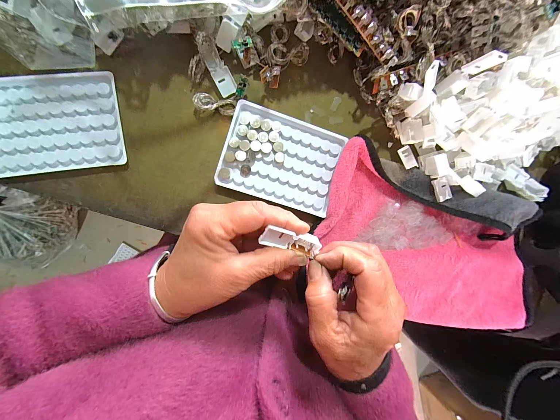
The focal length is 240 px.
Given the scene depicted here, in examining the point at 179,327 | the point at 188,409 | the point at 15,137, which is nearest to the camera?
the point at 188,409

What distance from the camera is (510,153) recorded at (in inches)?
10.47

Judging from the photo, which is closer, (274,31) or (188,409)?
(188,409)

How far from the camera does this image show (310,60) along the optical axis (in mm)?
267

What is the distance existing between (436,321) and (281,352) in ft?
0.671

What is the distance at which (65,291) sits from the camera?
18.8 centimetres

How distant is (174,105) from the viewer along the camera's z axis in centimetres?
25.3

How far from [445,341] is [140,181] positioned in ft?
2.898

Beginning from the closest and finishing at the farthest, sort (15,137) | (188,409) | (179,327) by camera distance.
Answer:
(188,409)
(179,327)
(15,137)

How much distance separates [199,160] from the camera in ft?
0.843

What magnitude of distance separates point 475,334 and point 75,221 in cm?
129.1

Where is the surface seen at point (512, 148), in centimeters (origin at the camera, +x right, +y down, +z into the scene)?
(26.0, -6.8, 26.3)

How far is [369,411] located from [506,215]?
25.2 cm

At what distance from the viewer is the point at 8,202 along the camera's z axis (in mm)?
680

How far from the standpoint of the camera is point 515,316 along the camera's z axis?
0.947 ft

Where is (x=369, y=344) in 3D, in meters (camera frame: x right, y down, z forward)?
(0.066, 0.100, 0.175)

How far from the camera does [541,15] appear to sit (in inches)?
8.64

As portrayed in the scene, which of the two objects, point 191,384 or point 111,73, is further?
point 111,73

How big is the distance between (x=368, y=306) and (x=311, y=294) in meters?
0.045

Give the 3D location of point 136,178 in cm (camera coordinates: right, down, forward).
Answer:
(-15.1, -3.3, 25.0)

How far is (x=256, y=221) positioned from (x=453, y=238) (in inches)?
10.32

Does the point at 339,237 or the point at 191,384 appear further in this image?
the point at 339,237

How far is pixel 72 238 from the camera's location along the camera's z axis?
0.879 metres
